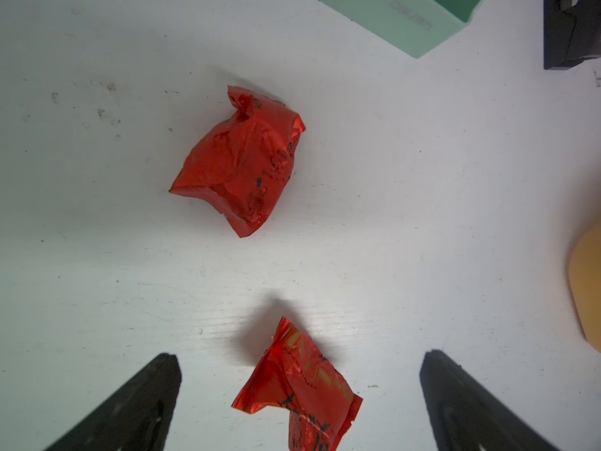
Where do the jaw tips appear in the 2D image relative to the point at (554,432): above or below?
above
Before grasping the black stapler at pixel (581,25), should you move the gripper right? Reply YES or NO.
YES
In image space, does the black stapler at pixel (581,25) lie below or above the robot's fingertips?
above
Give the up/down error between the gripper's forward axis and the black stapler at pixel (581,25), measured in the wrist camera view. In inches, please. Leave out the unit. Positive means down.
-5
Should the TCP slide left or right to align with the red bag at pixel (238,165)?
left
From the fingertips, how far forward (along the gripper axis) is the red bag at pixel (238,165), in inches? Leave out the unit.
3
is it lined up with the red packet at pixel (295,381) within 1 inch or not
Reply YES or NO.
NO
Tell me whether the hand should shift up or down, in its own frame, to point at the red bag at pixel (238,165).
up
